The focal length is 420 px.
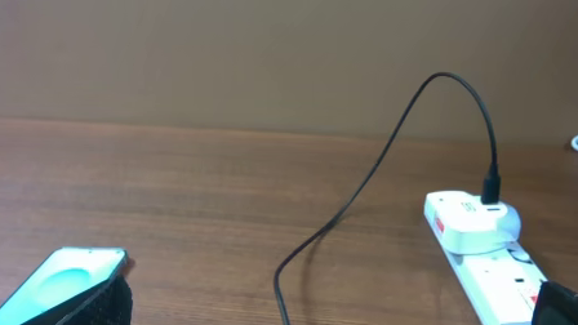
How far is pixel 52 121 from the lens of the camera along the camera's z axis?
0.706 m

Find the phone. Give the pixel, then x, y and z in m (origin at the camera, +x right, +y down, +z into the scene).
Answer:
[47, 290], at (-0.192, 0.102, 0.358)

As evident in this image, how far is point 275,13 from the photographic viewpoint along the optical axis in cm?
57.5

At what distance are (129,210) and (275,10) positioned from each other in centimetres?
31.8

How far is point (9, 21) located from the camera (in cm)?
64.5

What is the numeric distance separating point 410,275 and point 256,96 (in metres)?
0.372

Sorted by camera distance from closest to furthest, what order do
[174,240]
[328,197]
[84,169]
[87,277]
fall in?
1. [87,277]
2. [174,240]
3. [328,197]
4. [84,169]

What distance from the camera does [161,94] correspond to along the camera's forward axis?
662 mm

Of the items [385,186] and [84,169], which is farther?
[84,169]

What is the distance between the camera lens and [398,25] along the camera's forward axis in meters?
0.555

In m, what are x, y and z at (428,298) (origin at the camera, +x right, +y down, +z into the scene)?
(0.116, 0.113, 0.339)

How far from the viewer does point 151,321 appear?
13.14 inches

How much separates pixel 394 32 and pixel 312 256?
1.105ft

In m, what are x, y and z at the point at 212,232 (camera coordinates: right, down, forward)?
(-0.075, 0.070, 0.430)

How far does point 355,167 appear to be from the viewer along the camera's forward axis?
0.546 metres

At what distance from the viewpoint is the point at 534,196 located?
47.0cm

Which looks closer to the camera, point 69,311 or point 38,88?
point 69,311

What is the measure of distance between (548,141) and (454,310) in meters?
0.403
